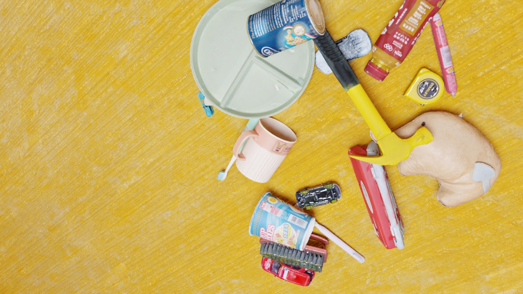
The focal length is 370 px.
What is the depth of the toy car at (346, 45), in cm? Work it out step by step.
Edge pixels: (315, 65), (369, 37)
Actual span across the line of sight ≈ 10.9 cm
Apparent span = √((369 − 315)² + (65 − 37)²) = 61 px
Distance = focal length × actual span / apparent span = 370 × 10.9 / 61 = 66.1 cm
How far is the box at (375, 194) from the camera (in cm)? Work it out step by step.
Edge pixels: (361, 145), (394, 248)
Actual span across the line of sight ≈ 20.1 cm
Apparent span = √((394 − 361)² + (248 − 145)²) = 108 px
Distance = focal length × actual span / apparent span = 370 × 20.1 / 108 = 68.9 cm
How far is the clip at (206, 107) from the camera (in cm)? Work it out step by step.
Edge pixels: (199, 92), (210, 116)
Actual span across the line of sight ≈ 5.5 cm
Apparent span = √((210 − 199)² + (116 − 92)²) = 26 px
Distance = focal length × actual span / apparent span = 370 × 5.5 / 26 = 78.3 cm
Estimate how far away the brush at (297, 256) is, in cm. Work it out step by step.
Edge pixels: (260, 240), (326, 255)
Actual span across the line of sight ≈ 14.4 cm
Apparent span = √((326 − 260)² + (255 − 240)²) = 68 px
Distance = focal length × actual span / apparent span = 370 × 14.4 / 68 = 78.4 cm
